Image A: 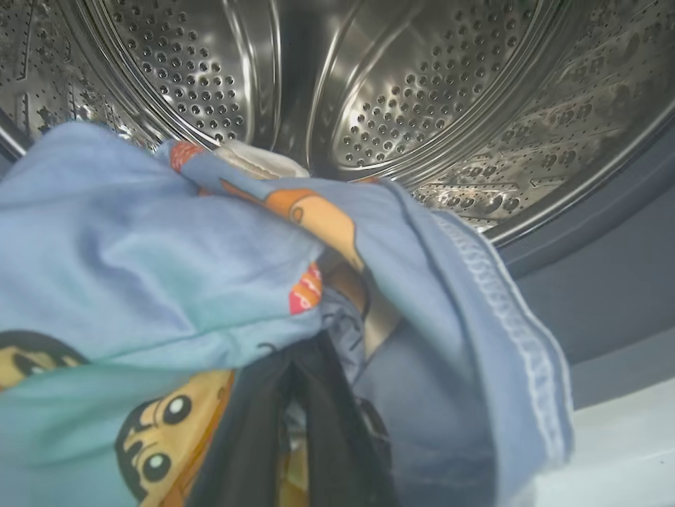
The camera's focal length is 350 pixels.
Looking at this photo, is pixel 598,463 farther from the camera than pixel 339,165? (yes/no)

no

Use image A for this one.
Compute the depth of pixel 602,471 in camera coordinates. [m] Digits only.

0.146

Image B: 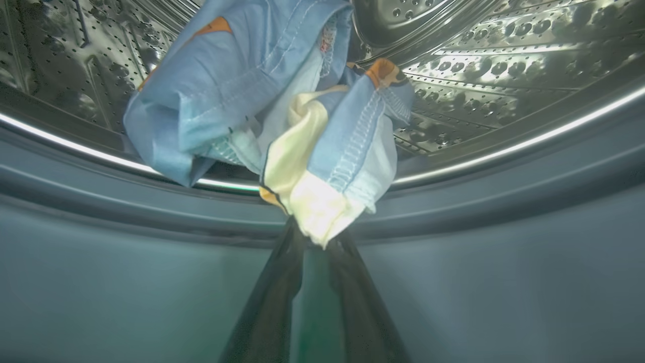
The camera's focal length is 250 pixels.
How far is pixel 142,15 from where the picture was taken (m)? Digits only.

0.248

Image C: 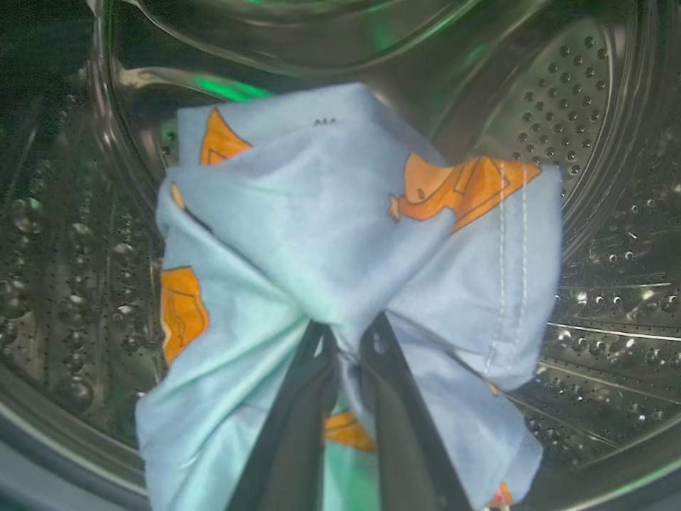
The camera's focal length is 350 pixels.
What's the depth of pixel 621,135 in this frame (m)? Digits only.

0.286

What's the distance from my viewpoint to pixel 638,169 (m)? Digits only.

0.276

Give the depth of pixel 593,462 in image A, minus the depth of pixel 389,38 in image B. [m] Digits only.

-0.148

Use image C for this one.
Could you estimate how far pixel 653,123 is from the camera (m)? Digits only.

0.259

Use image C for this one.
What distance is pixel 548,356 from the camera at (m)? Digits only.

0.302

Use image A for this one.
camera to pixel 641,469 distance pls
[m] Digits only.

0.142

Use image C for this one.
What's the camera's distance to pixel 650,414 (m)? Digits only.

0.213

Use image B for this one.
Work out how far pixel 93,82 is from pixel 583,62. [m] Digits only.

0.383

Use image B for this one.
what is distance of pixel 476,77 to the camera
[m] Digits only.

0.237

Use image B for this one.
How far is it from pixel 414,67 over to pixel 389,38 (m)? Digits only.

0.047

